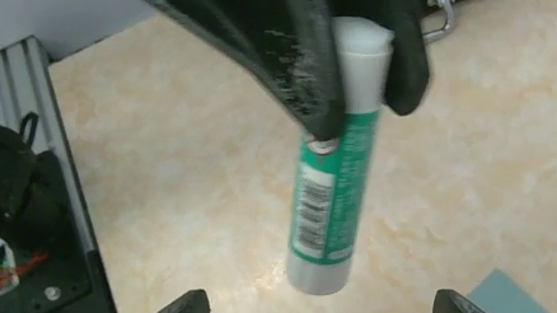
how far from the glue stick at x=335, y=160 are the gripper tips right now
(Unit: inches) 1.5 inches away.
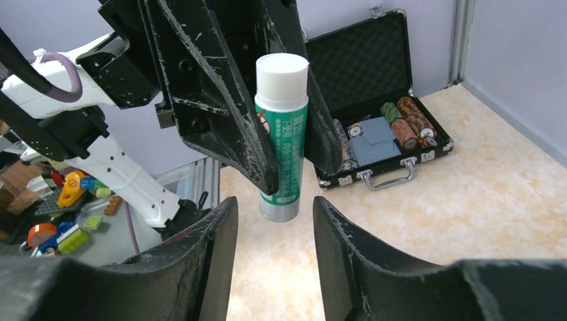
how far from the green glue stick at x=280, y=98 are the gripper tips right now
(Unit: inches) 2.6 inches away.
